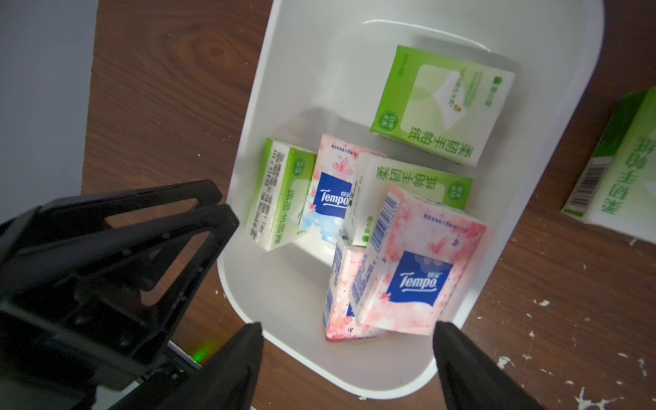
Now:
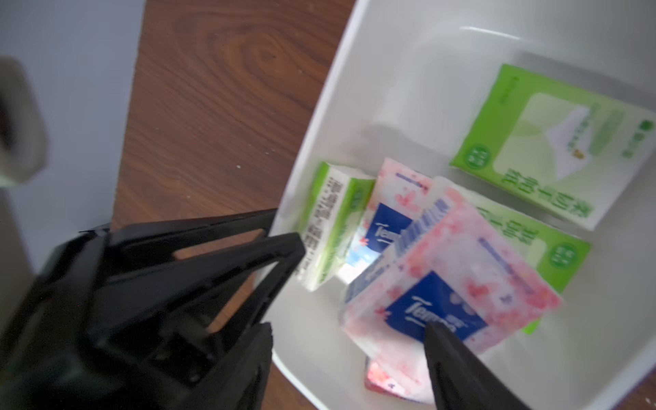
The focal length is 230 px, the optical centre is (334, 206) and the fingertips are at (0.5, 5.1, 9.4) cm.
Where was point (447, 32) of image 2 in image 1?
[359, 25]
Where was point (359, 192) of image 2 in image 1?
[301, 161]
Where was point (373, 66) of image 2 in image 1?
[298, 57]
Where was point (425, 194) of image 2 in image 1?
[356, 159]
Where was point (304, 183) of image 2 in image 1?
[252, 156]
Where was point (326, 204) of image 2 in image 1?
[273, 173]
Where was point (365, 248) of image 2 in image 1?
[314, 213]
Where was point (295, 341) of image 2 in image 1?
[261, 298]
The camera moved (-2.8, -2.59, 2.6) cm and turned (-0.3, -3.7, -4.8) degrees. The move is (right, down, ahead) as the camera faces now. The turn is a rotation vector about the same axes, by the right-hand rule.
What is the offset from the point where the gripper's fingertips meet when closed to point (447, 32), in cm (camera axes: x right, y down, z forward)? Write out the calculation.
Match in image 1: (359, 25)
Lens distortion: small
Corrected for the turn = (359, 25) rotated by (0.3, 3.7, 4.8) degrees = (390, 24)
Disparity in x = 390 − 447 = -57 px
Pixels from centre = 390 − 334 = 56 px
Depth = (focal length × move right − pixels from centre × move ahead) / disparity = (230 × (-2.8) − 56 × 2.6) / (-57) = (-644 − 145.6) / (-57) = -789.6 / (-57) = 13.9 cm
Right of the camera ≈ 6.8 cm
Down from the camera ≈ -9.9 cm
Offset = (right, down, depth) − fingertips = (6.8, -9.9, 13.9) − (0.5, 5.1, 9.4) = (6.3, -15.0, 4.5) cm
Between the fingers? no
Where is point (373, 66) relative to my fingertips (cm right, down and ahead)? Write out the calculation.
Match in image 1: (298, 57)
Lens distortion: small
Corrected for the turn = (298, 57) rotated by (0.3, 3.7, 4.8) degrees = (326, 54)
Disparity in x = 326 − 373 = -47 px
Pixels from centre = 326 − 334 = -8 px
Depth = (focal length × move right − pixels from centre × move ahead) / disparity = (230 × (-2.8) − (-8) × 2.6) / (-47) = (-644 − (-20.8)) / (-47) = -623.2 / (-47) = 13.3 cm
Right of the camera ≈ 2.2 cm
Down from the camera ≈ -7.6 cm
Offset = (right, down, depth) − fingertips = (2.2, -7.6, 13.3) − (0.5, 5.1, 9.4) = (1.7, -12.7, 3.9) cm
Between the fingers? no
